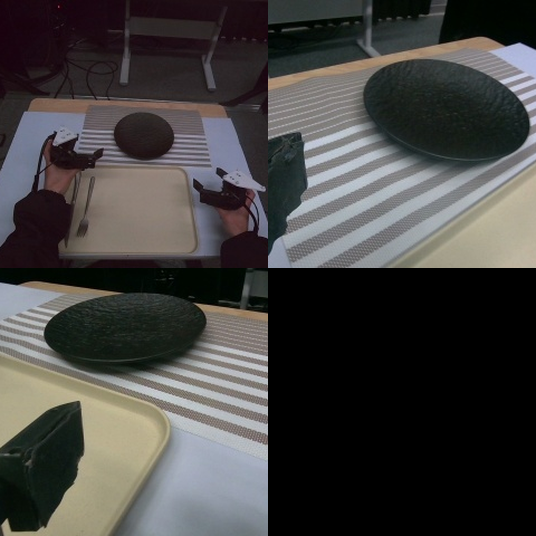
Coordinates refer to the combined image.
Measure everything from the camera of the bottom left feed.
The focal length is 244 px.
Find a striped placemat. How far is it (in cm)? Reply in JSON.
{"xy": [252, 380], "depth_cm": 25.2}
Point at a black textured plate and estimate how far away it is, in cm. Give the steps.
Pixel: (125, 324)
Edges: (45, 327), (204, 327)
Size in pixels = 204 - 45 = 159 px
True size ≈ 20.3 cm
Distance = focal length × true size / size in pixels = 244 × 20.3 / 159 = 31.2 cm
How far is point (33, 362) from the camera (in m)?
0.292
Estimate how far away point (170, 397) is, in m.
0.236
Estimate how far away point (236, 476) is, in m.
0.169
